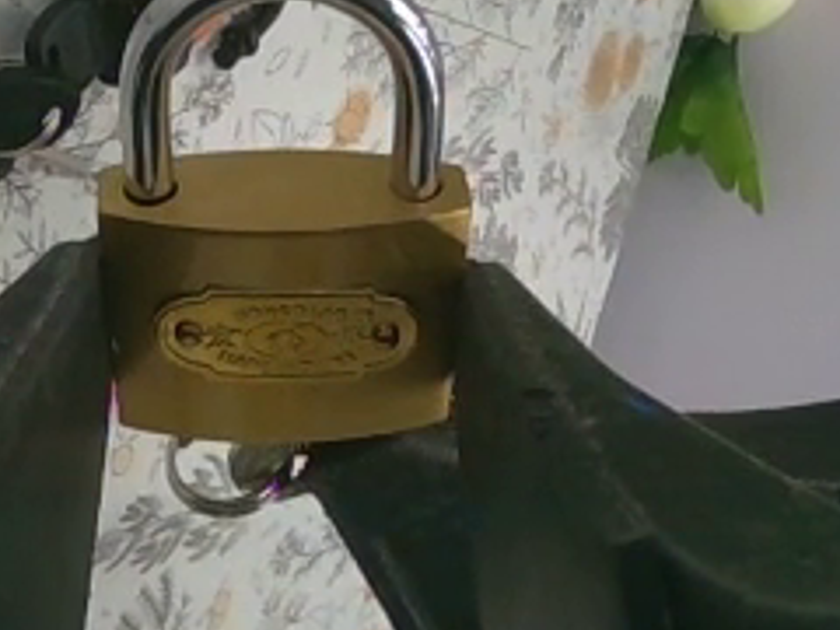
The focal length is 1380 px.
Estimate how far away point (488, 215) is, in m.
0.567
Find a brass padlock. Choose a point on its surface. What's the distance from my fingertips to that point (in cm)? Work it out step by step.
Where the fingertips would meet: pixel (282, 290), depth ≈ 14.9 cm
Brass padlock: pixel (278, 285), depth ≈ 13.7 cm
Forward = object depth - fingertip depth = 13.7 - 14.9 = -1.2 cm
Right of the fingertips ≈ 0.0 cm
Down from the fingertips ≈ -0.2 cm
Total distance = √(forward² + right² + down²) = √((-1.2)² + 0.0² + (-0.2)²) = 1.2 cm
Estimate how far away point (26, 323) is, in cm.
12.0
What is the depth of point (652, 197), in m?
0.774
